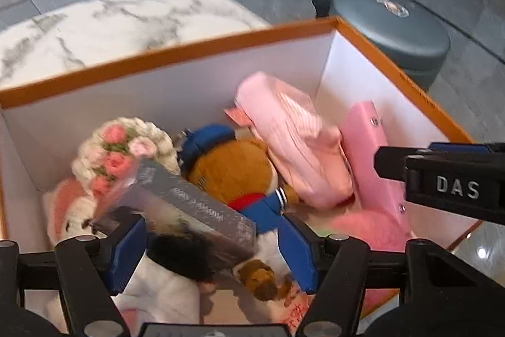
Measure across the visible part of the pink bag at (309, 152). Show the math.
Real size ≈ 13.0 cm
Endpoints: (247, 78), (348, 198)
Apparent size = √((348 - 247)² + (198 - 78)²) = 157 px
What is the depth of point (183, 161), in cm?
28.8
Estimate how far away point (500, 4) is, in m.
2.068
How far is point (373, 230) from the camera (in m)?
0.225
